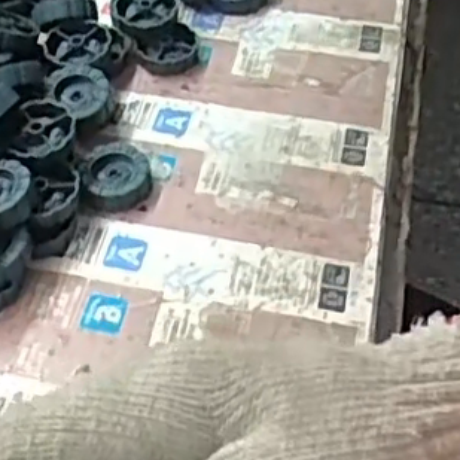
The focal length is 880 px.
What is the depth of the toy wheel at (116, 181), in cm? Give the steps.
Endpoints: (80, 177), (153, 177)
Real span ≈ 3.9 cm
Span in the image = 153 − 80 = 73 px
Distance = focal length × real span / span in the image = 880 × 3.9 / 73 = 47.0 cm
